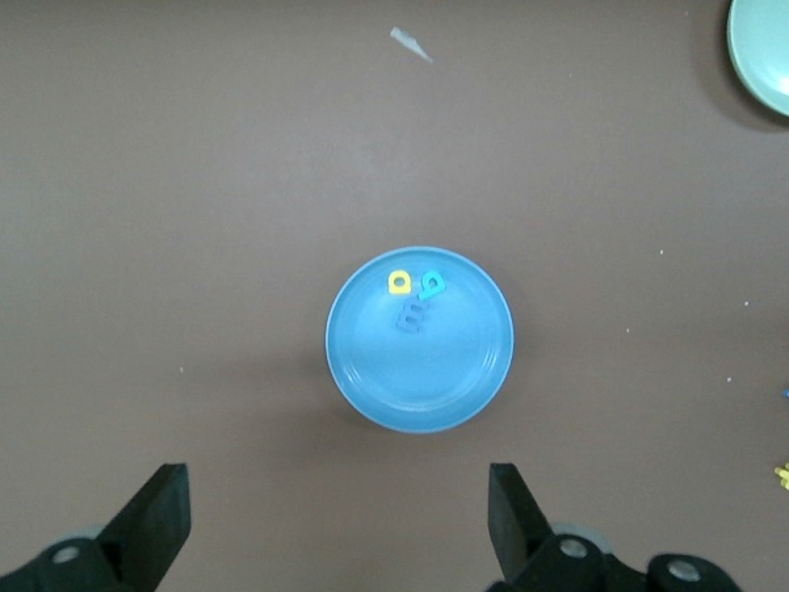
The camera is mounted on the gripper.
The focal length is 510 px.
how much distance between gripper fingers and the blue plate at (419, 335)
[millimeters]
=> 392 mm from the fingertips.
